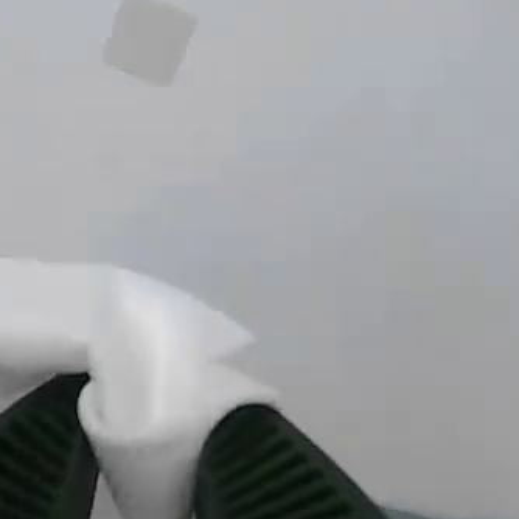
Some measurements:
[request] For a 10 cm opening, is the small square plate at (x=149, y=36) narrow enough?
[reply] Yes
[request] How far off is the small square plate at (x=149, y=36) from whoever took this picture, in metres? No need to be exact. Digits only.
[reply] 0.54
